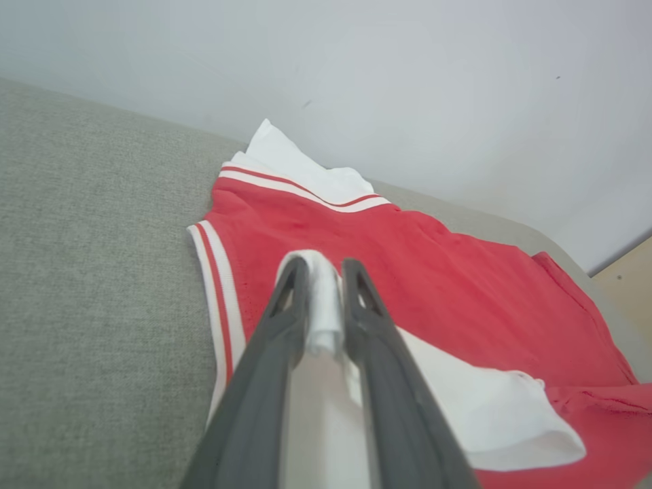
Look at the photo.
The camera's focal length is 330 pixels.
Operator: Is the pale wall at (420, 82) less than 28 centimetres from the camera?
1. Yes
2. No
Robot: 2.
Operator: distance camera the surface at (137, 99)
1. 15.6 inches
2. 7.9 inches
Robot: 1.
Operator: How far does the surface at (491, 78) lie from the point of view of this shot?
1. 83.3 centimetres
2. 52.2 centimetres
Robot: 2.
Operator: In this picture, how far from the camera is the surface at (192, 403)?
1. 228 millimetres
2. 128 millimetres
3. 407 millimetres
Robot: 2.
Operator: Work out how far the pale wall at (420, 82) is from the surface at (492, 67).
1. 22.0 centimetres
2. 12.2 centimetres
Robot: 2.
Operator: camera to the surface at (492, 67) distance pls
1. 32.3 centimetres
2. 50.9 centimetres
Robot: 2.
